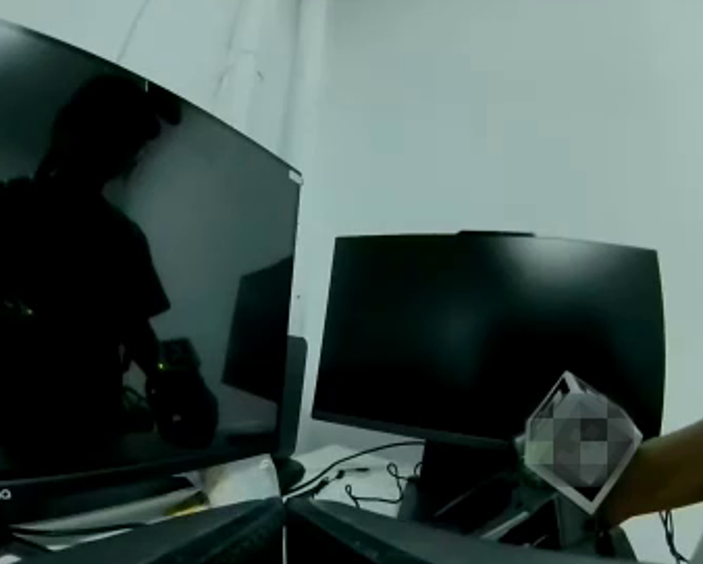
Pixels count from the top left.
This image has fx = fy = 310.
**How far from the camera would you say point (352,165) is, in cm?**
97.0

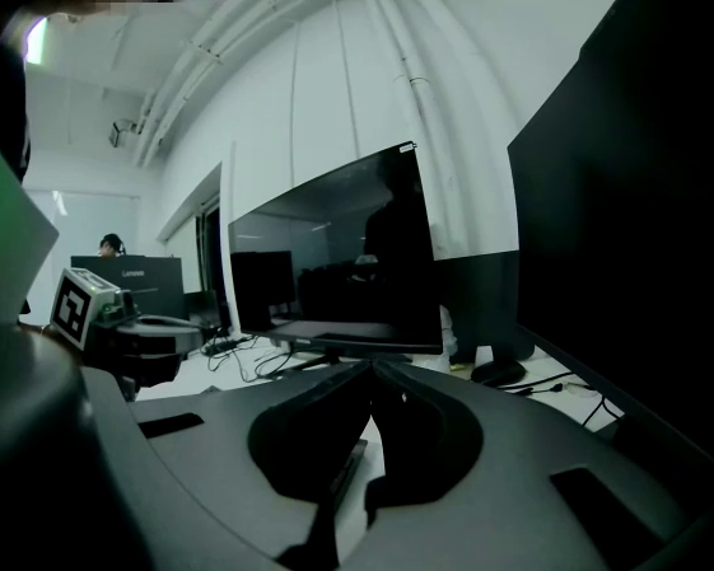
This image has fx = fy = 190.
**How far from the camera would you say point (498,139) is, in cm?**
32.9

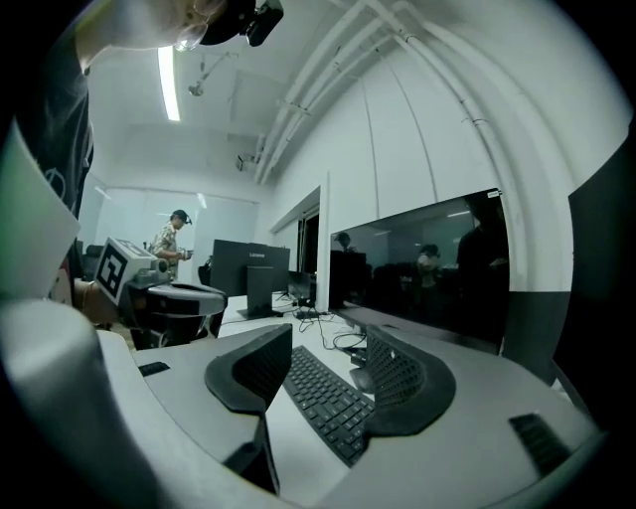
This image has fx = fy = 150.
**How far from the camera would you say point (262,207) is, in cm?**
318.2

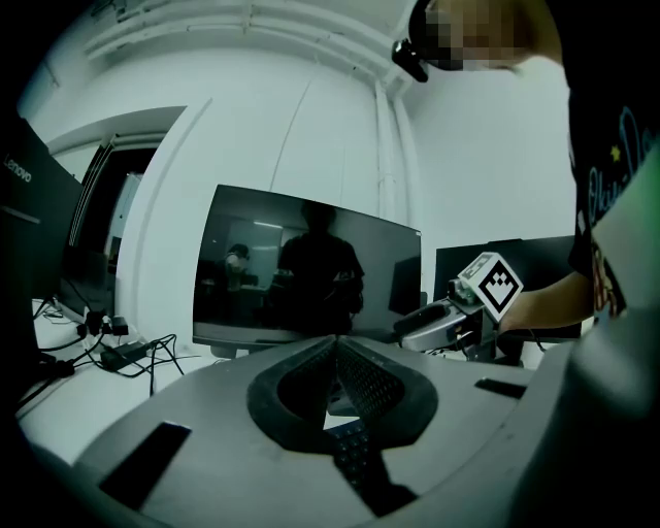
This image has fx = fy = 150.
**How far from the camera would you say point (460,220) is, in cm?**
75.0

